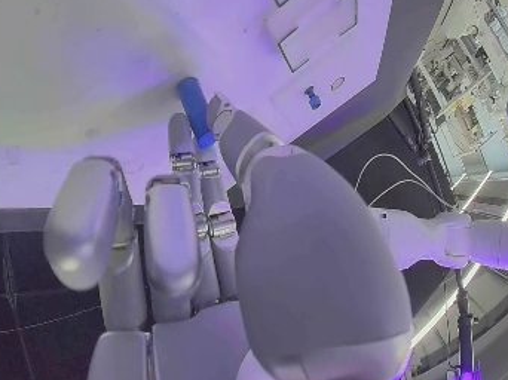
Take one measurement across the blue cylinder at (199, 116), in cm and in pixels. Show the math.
Physical size ~ 4.3 cm
Edge pixels: (185, 79), (210, 144)
Apparent size = sqrt((210 - 185)**2 + (144 - 79)**2) = 70 px
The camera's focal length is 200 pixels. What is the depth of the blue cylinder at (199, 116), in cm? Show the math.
Depth = focal length * physical size / apparent size = 200 * 4.3 / 70 = 12.3 cm
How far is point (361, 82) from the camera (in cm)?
28.5
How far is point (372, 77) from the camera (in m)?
0.290
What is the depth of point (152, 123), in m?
0.161
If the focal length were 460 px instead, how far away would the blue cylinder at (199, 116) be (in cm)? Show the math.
Depth = focal length * physical size / apparent size = 460 * 4.3 / 70 = 28.3 cm
